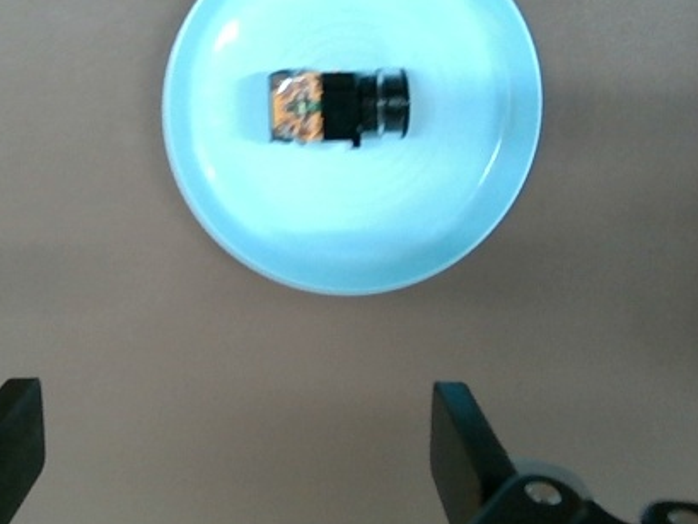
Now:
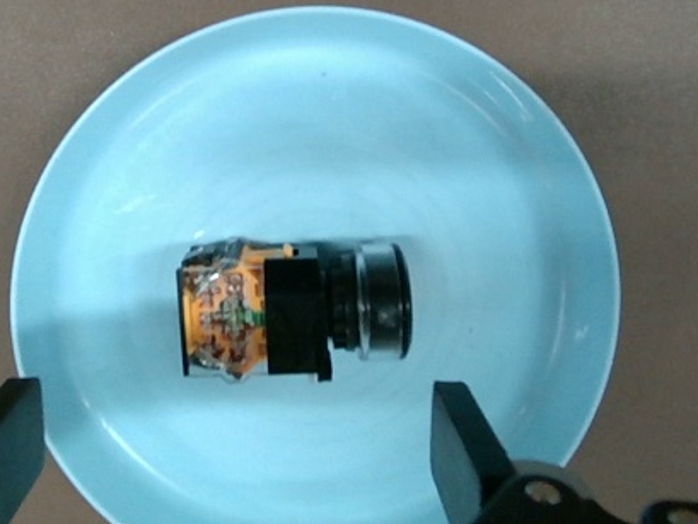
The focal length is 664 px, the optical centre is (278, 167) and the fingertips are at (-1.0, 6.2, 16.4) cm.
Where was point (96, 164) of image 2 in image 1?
[216, 17]
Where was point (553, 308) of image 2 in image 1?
[501, 114]
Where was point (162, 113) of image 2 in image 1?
out of view
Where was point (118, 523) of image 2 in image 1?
[220, 236]
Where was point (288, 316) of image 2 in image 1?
[335, 105]
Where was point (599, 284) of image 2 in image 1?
[529, 98]
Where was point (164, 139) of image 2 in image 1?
[259, 2]
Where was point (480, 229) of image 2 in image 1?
[456, 64]
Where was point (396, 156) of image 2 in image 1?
[405, 17]
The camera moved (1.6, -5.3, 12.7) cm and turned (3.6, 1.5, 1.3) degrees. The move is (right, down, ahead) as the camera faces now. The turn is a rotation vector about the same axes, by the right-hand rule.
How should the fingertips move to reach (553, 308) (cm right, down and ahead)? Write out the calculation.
Same point in image 1: (501, 114)
Lens distortion: small
With the camera's turn undone = (501, 114) rotated by (-3.6, -1.5, -1.3) degrees = (480, 151)
Disparity in y = 151 - 308 = -157 px
Pixels from centre = 151 - 167 = -16 px
Depth = (focal length * move down - pixels from centre * move ahead) / disparity = (664 * (-5.3) - (-16) * 12.7) / (-157) = (-3519.2 - (-203.2)) / (-157) = -3316 / (-157) = 21.1 cm
Right of the camera = (x - centre x) * depth / focal length = (553 - 278) * 21.1 / 664 = 8.7 cm
Down from the camera = (y - centre y) * depth / focal length = (308 - 167) * 21.1 / 664 = 4.5 cm
From the fingertips = (right, down, depth) - fingertips = (8.7, 4.5, 21.1) - (-1.0, 6.2, 16.4) = (9.7, -1.7, 4.7) cm
Between the fingers? no
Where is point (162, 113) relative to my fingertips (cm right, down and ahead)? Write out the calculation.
Same point in image 1: out of view, so can't triangulate
Depth by eye ~ 20.1 cm
Right of the camera = (x - centre x) * depth / focal length = (162 - 278) * 20.1 / 664 = -3.5 cm
Down from the camera = (y - centre y) * depth / focal length = (113 - 167) * 20.1 / 664 = -1.6 cm
From the fingertips = (right, down, depth) - fingertips = (-3.5, -1.6, 20.1) - (-1.0, 6.2, 16.4) = (-2.5, -7.8, 3.7) cm
Between the fingers? no
